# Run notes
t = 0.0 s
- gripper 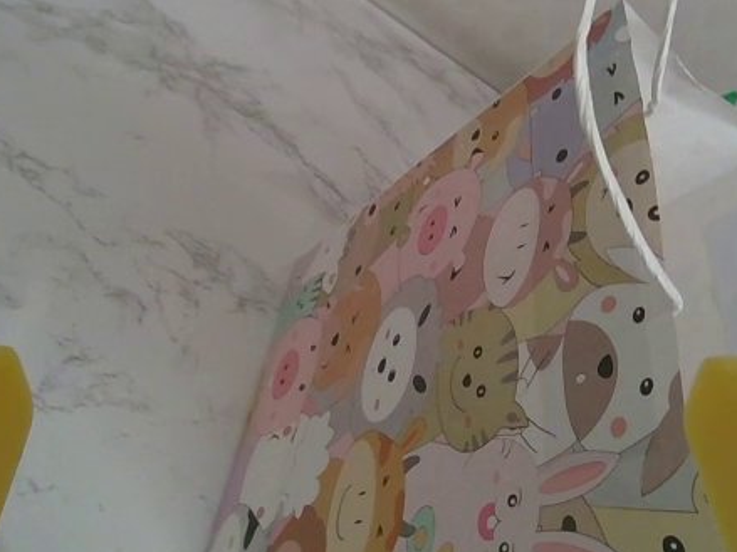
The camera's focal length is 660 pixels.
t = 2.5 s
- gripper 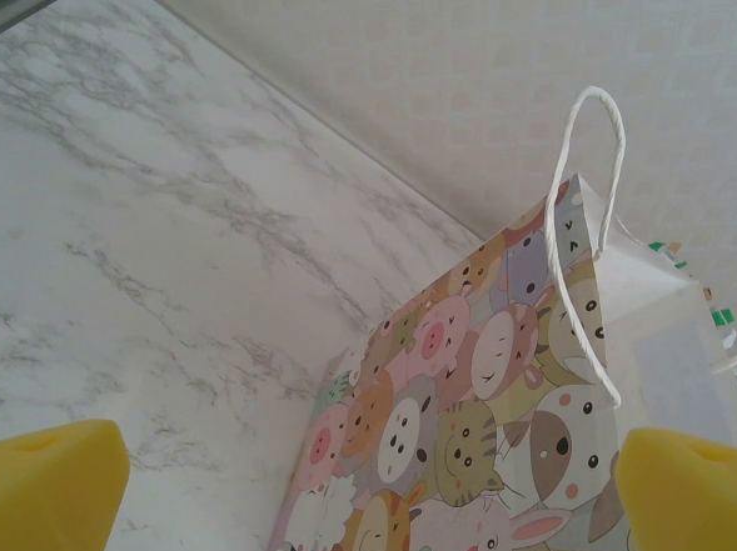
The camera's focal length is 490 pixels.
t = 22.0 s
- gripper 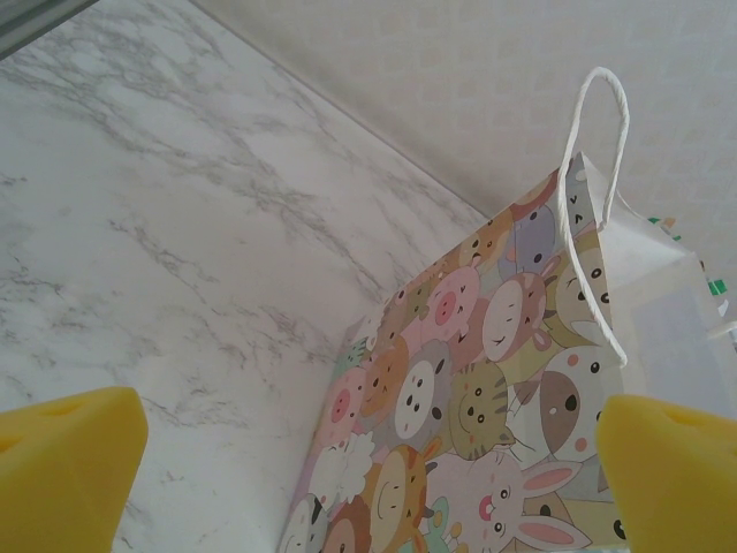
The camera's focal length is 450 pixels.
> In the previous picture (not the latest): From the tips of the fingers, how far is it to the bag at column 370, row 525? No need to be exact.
Approx. 19cm.
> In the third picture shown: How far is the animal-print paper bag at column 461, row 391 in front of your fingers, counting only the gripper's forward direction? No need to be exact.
Approx. 11cm.
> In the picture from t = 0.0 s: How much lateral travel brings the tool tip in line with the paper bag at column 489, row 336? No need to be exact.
Right 5cm.
